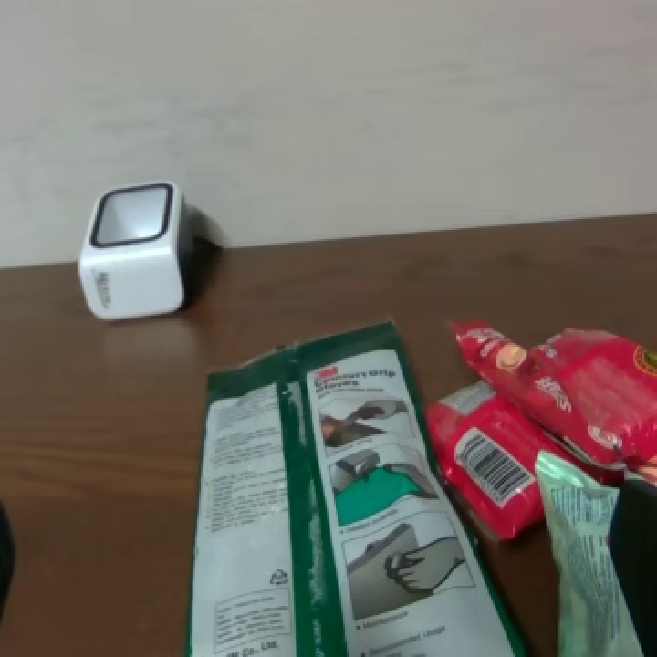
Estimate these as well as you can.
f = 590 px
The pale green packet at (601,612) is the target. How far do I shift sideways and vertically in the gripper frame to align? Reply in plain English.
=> It's 10.5cm to the right and 10.7cm down in the gripper's frame.
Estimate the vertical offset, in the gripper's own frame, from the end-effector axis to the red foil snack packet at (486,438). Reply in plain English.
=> The gripper should go 10.1cm down.
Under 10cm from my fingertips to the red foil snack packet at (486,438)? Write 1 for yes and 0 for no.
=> 0
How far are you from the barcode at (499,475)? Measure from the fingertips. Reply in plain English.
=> 20.7cm in a straight line.
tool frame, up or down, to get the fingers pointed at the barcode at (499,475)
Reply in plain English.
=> For pointing at the barcode at (499,475), the required vertical shift in the gripper's frame is down.
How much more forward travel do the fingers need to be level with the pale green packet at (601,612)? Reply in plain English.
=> The pale green packet at (601,612): 7.5cm.
